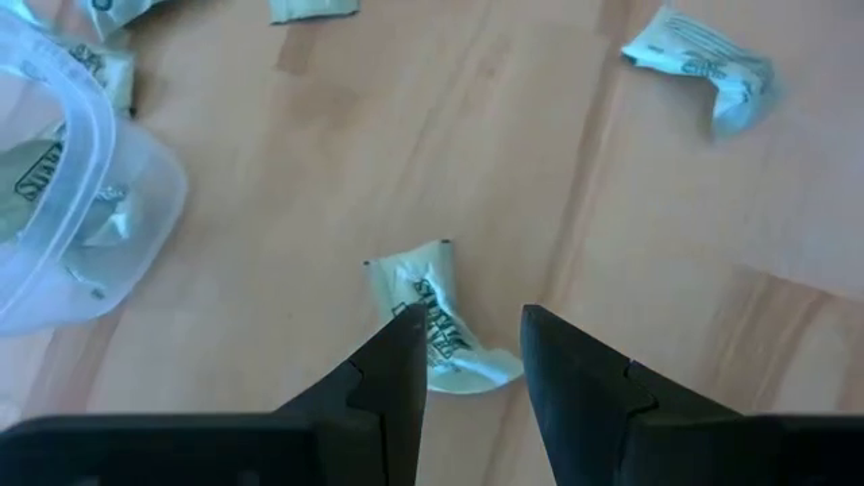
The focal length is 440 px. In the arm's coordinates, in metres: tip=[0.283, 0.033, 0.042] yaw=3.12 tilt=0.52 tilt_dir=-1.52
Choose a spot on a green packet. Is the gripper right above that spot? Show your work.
Green packet: pixel (469, 369)
Where the gripper would land: (471, 322)
Offset right in the picture ~ -0.001 m
Offset up in the picture ~ -0.015 m
Picture right, in the arm's axes = (cos(yaw), sin(yaw)) = (cos(3.12), sin(3.12)) = (-1.000, 0.022)
Picture up, in the arm's axes = (-sin(yaw), cos(yaw)) = (-0.022, -1.000)
Move = offset right * picture right + offset up * picture up = -0.001 * (-1.000, 0.022) + (-0.015) * (-0.022, -1.000) = (0.001, 0.015) m
Goal = tip + move = (0.283, 0.033) + (0.001, 0.015) = (0.284, 0.048) m
Length of the move = sqrt(0.001**2 + 0.015**2) = 0.015 m
Lined up (within 0.02 m)? 0.015 < 0.02, so yes
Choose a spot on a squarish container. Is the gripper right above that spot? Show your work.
Squarish container: pixel (100, 130)
Where the gripper would land: (471, 322)
Offset right in the picture ~ -0.095 m
Offset up in the picture ~ 0.048 m
Picture right, in the arm's axes = (cos(yaw), sin(yaw)) = (cos(3.12), sin(3.12)) = (-1.000, 0.022)
Picture up, in the arm's axes = (-sin(yaw), cos(yaw)) = (-0.022, -1.000)
Move = offset right * picture right + offset up * picture up = -0.095 * (-1.000, 0.022) + 0.048 * (-0.022, -1.000) = (0.094, -0.050) m
Goal = tip + move = (0.283, 0.033) + (0.094, -0.050) = (0.377, -0.017) m
Length of the move = sqrt(0.094**2 + (-0.050)**2) = 0.106 m
Lined up (within 0.02 m)? 0.106 >= 0.02, so no
